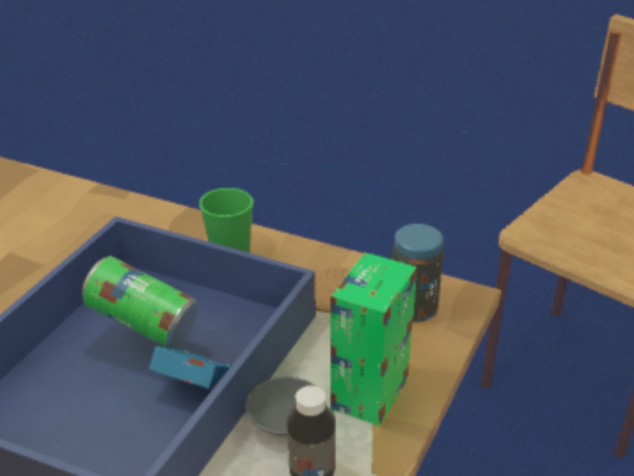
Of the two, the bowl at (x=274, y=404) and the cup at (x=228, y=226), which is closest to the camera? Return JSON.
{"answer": "bowl"}
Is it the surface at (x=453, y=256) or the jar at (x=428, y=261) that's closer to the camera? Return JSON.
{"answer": "jar at (x=428, y=261)"}
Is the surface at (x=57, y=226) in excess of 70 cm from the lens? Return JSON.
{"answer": true}
